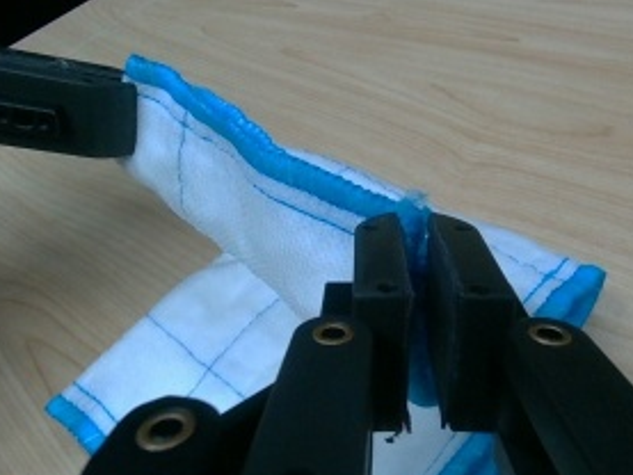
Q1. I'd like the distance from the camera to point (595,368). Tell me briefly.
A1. Looks like 0.061m.

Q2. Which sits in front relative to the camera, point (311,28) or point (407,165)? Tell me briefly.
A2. Point (407,165) is the nearer one.

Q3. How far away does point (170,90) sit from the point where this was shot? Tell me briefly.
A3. Point (170,90) sits about 0.152m away.

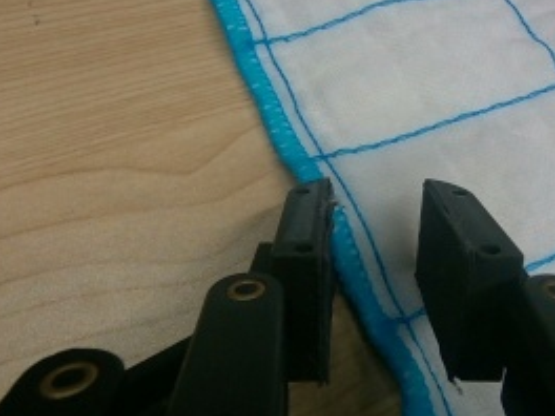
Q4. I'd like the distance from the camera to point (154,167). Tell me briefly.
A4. Looks like 0.125m.

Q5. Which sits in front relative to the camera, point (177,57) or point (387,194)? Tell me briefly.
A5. Point (387,194) is the nearer one.

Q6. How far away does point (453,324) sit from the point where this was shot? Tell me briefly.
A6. Point (453,324) sits about 0.074m away.

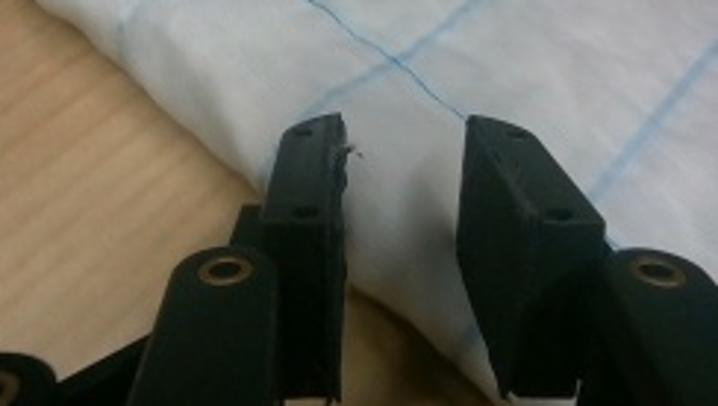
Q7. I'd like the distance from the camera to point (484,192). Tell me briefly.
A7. Looks like 0.087m.

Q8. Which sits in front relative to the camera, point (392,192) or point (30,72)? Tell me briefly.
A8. Point (392,192) is the nearer one.

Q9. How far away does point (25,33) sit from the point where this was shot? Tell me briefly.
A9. Point (25,33) sits about 0.145m away.

